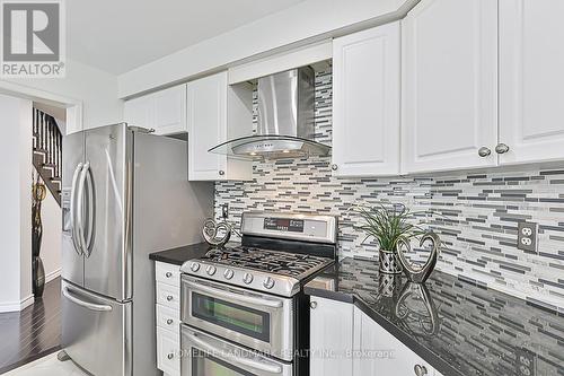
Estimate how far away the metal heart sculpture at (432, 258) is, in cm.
138.8
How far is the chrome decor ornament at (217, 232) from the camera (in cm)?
225.6
